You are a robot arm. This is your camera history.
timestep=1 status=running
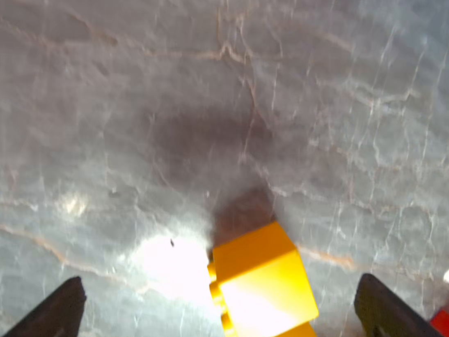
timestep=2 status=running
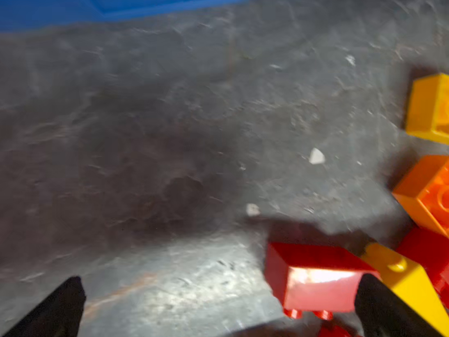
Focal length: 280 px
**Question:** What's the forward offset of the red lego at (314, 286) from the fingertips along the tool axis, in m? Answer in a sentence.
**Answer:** Along the gripper's pointing direction, the red lego at (314, 286) lies ahead of the fingertips by 0.025 metres.

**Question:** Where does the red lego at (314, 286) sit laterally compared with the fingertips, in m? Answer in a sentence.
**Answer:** The arm's lateral step to align the jaws with the red lego at (314, 286) is 0.046 metres to the right.

